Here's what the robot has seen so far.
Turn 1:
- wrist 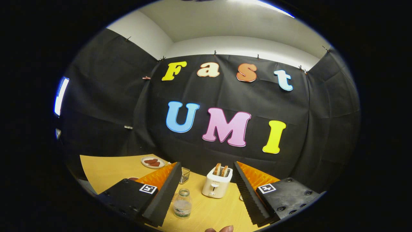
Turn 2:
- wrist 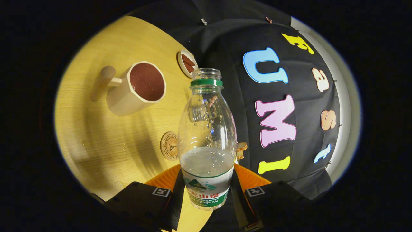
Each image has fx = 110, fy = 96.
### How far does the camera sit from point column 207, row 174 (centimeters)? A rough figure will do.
9

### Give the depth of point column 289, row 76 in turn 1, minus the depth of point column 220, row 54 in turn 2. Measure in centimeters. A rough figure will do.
11

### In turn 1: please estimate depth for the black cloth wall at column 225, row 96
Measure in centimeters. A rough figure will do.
84

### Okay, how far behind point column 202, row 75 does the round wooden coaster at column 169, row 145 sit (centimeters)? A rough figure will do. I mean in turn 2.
21

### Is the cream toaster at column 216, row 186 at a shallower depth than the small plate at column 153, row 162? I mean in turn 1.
yes

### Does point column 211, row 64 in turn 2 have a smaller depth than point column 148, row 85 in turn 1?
yes

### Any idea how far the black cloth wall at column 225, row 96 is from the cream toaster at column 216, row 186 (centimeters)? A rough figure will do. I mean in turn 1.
73

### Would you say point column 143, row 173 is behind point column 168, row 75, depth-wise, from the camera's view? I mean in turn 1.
no

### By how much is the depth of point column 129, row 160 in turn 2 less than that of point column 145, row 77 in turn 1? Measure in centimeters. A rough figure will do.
91

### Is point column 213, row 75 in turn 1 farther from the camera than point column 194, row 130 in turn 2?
yes

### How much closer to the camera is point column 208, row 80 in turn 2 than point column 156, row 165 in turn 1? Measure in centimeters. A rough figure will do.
57

